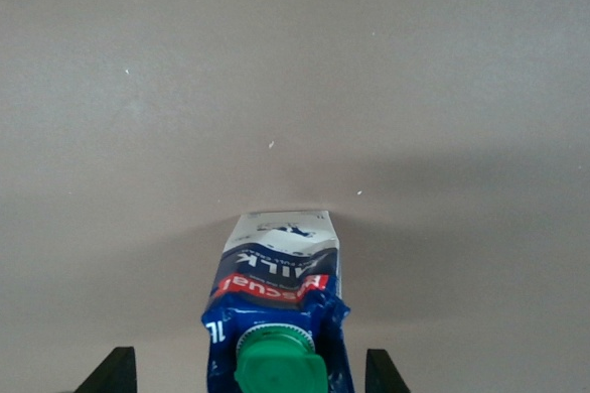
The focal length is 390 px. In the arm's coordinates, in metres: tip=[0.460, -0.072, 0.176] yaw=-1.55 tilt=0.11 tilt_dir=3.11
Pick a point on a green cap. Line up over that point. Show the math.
Green cap: pixel (282, 375)
Spot straight below the gripper: (250, 371)
Error right in the image ≈ 0.013 m
Error up in the image ≈ 0.011 m
Image right, in the arm's axes = (cos(yaw), sin(yaw)) = (cos(-1.55), sin(-1.55)) = (0.021, -1.000)
Image up, in the arm's axes = (-sin(yaw), cos(yaw)) = (1.000, 0.021)
Move = error right × image right + error up × image up = 0.013 × (0.021, -1.000) + 0.011 × (1.000, 0.021) = (0.011, -0.013) m
Goal = tip + move = (0.460, -0.072) + (0.011, -0.013) = (0.471, -0.085) m
Length of the move = √(0.011² + (-0.013)²) = 0.017 m
Lined up to begin with (within 0.02 m)? 0.017 < 0.02, so yes
